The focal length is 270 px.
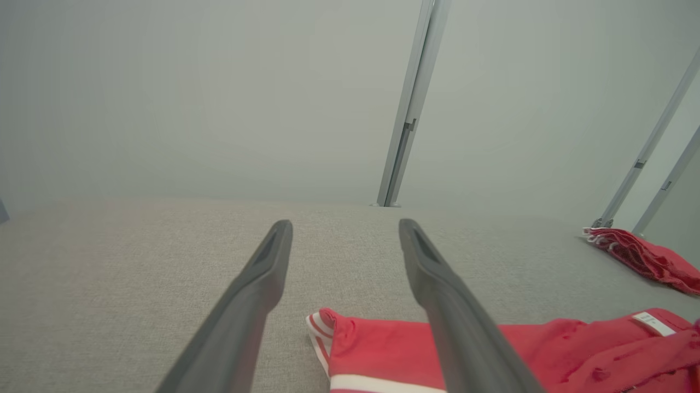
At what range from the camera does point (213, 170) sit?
663 millimetres

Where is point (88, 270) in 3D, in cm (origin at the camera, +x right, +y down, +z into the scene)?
(-25.6, 5.6, 24.7)

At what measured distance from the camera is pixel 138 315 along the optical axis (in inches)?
8.34

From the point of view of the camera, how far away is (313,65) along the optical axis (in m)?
0.608

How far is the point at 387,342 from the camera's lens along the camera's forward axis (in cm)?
19.9

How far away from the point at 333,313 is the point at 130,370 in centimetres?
14.5

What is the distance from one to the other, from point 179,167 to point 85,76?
0.246 metres

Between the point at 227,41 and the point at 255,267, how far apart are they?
0.645m

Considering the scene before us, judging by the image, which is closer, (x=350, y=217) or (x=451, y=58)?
(x=350, y=217)

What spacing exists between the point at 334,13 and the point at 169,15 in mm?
332

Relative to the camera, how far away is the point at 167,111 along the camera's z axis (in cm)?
57.7

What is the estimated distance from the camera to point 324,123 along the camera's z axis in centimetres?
67.5

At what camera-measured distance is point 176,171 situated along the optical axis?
0.641m

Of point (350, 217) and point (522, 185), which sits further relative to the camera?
point (522, 185)

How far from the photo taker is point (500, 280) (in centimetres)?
33.0

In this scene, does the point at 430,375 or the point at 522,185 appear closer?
the point at 430,375

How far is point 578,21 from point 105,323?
3.673 ft

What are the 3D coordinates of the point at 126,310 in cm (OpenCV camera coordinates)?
(-18.9, 8.2, 21.5)

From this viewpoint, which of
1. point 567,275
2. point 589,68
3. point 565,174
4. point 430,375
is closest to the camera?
point 430,375

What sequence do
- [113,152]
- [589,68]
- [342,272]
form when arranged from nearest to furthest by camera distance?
[342,272] < [113,152] < [589,68]

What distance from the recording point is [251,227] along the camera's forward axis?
0.360 metres

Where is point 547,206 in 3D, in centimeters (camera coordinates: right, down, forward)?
(72.2, -2.4, 97.0)

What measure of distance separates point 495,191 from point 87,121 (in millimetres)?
1130
